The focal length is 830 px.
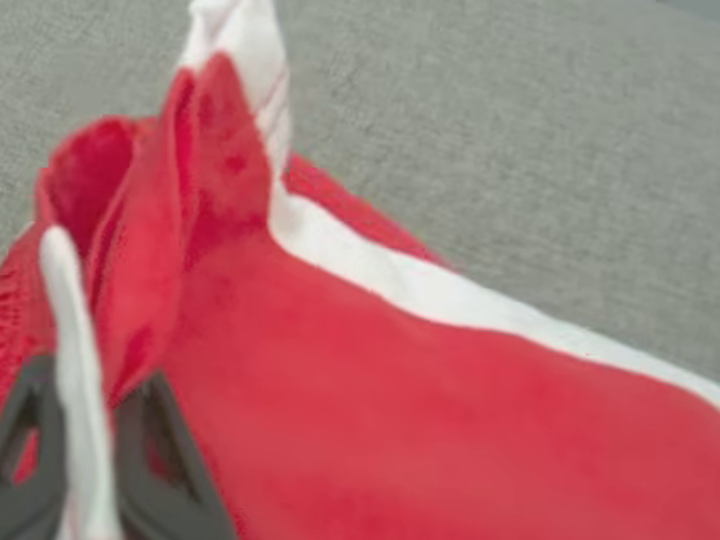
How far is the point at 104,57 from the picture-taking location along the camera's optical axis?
21.3cm

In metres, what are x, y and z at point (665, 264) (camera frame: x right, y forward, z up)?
(0.065, 0.212, 0.001)

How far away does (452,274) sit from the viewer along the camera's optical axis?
0.19 m

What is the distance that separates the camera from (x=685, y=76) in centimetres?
25.8

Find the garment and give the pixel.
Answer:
(506, 527)

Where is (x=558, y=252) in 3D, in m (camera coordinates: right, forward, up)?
(0.042, 0.207, 0.004)

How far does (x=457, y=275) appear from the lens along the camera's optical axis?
0.612ft

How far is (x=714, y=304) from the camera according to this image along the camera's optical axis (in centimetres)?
20.8

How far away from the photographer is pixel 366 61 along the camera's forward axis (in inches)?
9.16

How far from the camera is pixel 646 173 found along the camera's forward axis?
0.23 meters

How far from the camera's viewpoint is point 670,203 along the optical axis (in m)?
0.22
